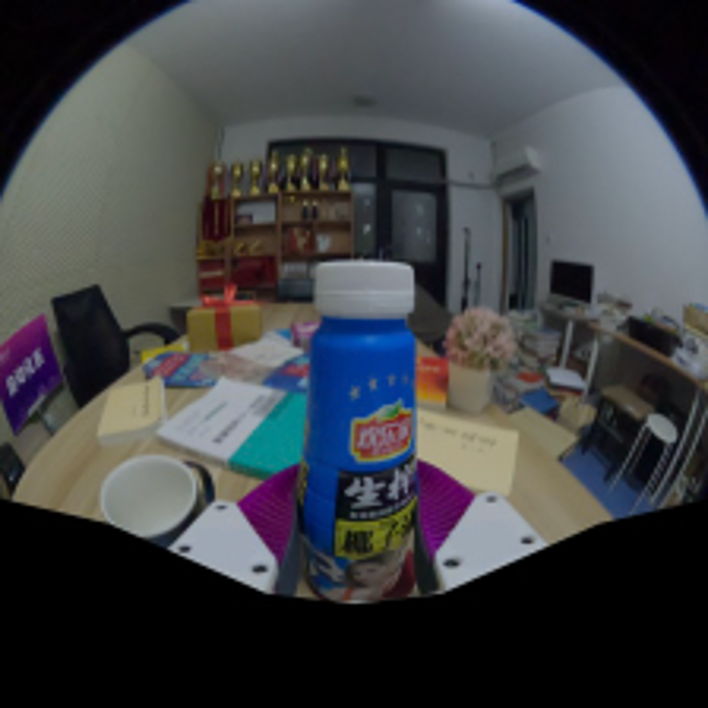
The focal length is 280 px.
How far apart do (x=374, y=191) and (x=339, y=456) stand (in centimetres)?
363.9

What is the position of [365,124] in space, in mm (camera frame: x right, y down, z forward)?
(121, -2964, 2658)

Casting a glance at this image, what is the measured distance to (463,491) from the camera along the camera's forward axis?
0.324ft

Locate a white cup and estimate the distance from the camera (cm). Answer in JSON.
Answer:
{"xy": [150, 497], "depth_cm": 13.5}

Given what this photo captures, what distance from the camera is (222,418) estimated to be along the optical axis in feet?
1.204

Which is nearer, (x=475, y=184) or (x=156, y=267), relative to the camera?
(x=156, y=267)

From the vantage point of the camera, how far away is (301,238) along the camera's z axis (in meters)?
2.908

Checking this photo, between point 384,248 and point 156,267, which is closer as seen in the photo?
point 156,267

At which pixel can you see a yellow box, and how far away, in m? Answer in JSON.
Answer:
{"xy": [225, 323], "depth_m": 0.675}

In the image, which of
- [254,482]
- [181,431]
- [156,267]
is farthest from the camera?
[156,267]

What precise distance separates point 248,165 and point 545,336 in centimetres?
370.4

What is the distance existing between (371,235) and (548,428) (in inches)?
118.81

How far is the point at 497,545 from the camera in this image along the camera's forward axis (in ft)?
0.203

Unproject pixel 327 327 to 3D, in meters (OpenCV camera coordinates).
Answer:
(-0.010, -0.009, 0.094)

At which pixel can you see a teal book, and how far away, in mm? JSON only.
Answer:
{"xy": [260, 428], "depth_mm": 352}

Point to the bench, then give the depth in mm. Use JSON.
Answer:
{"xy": [532, 475], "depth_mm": 254}

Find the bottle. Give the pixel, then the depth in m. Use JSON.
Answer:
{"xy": [361, 428], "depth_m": 0.090}

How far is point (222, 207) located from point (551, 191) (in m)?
3.745

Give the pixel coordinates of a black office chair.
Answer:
(93, 336)

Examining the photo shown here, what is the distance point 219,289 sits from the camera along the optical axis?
116.57 inches

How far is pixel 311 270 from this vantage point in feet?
10.277

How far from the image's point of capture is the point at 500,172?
263.8 cm

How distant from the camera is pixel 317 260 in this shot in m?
3.111
